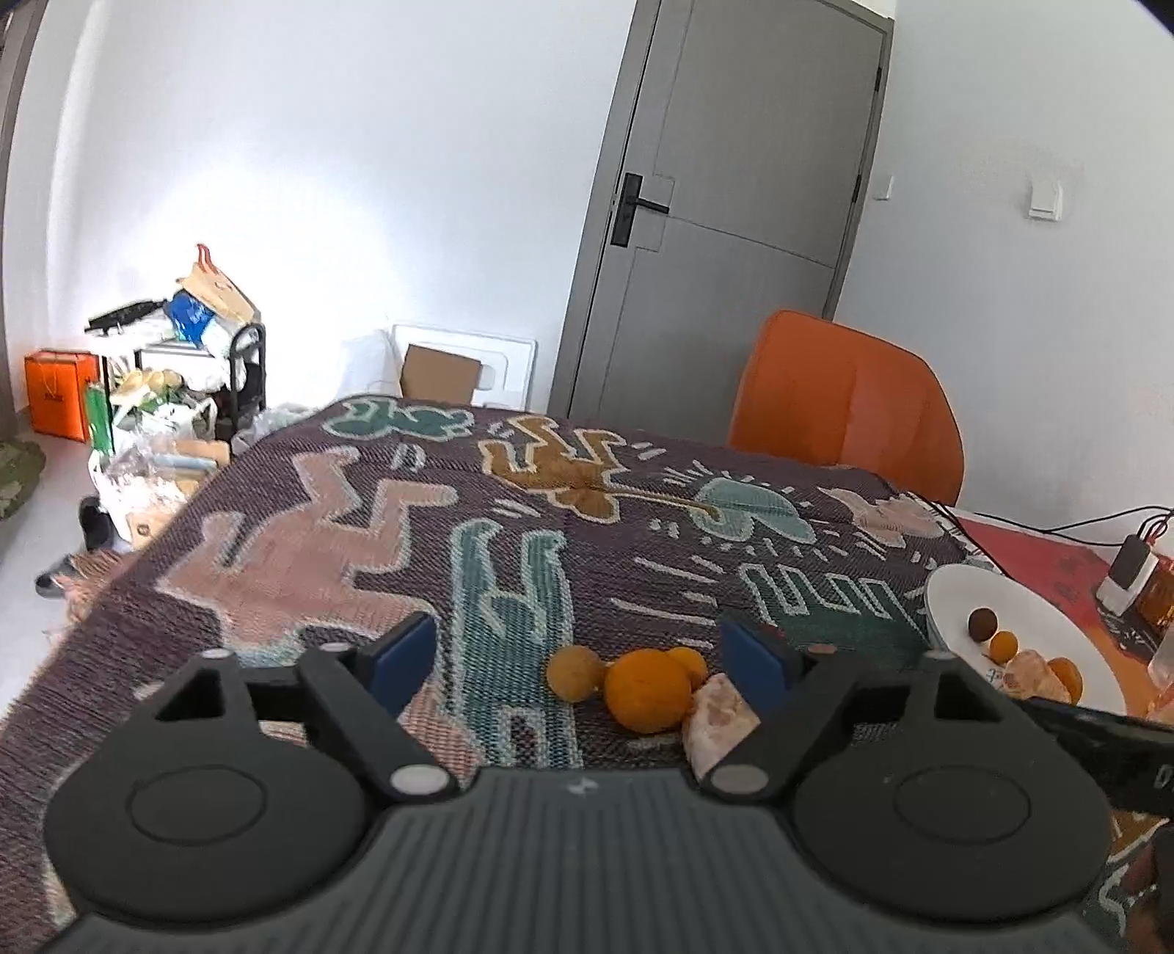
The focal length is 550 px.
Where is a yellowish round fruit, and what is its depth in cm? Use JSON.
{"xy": [574, 672], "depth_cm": 23.1}
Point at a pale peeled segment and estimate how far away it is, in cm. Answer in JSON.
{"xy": [716, 723], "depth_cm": 21.9}
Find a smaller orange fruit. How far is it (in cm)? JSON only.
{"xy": [688, 663], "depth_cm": 25.0}
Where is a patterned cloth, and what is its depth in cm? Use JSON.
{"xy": [309, 529], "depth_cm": 30.5}
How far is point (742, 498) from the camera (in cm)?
46.0
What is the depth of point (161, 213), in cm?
131.9
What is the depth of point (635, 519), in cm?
40.0
